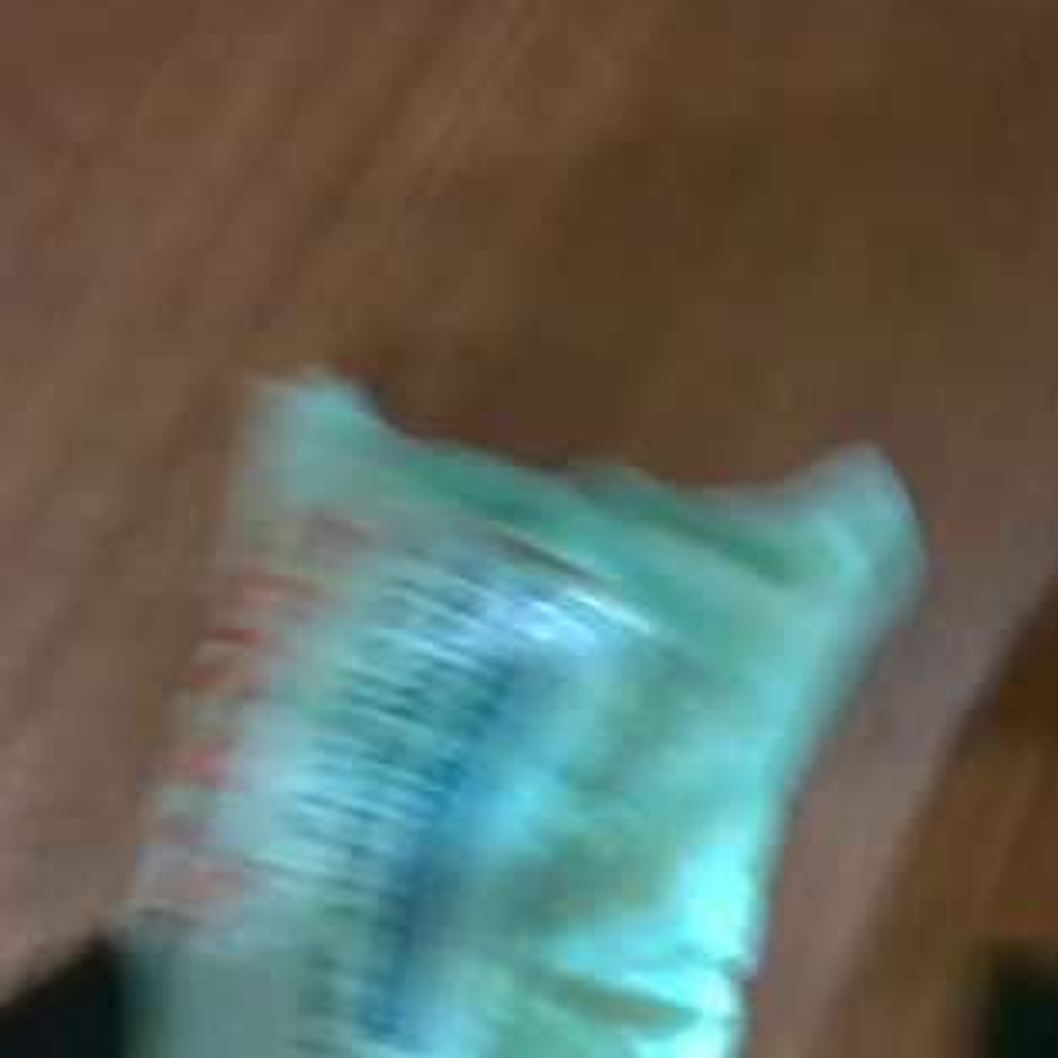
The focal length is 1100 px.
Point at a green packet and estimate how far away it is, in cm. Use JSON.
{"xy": [525, 657], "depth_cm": 14.1}
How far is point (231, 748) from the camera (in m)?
0.14
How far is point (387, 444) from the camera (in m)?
0.15
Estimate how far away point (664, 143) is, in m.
0.16
